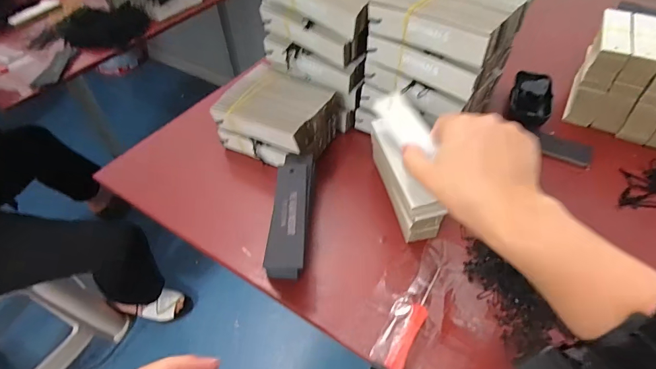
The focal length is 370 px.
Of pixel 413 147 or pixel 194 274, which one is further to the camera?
pixel 194 274

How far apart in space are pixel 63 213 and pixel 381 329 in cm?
122.5

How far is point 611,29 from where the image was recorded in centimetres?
48.4

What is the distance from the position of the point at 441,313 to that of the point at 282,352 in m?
0.838

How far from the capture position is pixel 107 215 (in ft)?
4.657

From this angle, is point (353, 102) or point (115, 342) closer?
point (353, 102)

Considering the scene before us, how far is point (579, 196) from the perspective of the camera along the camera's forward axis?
0.446 meters

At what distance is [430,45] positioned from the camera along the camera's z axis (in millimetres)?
365

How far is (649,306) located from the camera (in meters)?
0.202

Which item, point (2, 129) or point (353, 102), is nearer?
point (353, 102)

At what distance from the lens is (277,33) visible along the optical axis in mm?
463

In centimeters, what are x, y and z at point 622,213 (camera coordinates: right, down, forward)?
(33.4, 3.3, 41.6)

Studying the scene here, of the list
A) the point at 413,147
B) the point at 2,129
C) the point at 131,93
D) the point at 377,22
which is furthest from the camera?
the point at 131,93

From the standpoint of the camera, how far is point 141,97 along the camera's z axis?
5.272ft

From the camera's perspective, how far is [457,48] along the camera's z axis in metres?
0.347

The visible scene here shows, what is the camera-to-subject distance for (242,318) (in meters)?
1.129

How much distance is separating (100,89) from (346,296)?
1390 millimetres

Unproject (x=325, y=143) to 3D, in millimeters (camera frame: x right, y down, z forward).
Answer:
(-3, -54, 480)

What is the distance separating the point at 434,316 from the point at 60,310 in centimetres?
100.0

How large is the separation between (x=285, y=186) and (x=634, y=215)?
0.393m

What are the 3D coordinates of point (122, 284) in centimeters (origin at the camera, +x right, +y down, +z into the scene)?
(-60.2, 29.5, 107.3)

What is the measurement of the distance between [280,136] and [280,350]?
2.768 ft

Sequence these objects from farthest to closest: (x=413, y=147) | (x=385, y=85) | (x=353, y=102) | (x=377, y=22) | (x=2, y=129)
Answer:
(x=2, y=129)
(x=353, y=102)
(x=385, y=85)
(x=377, y=22)
(x=413, y=147)
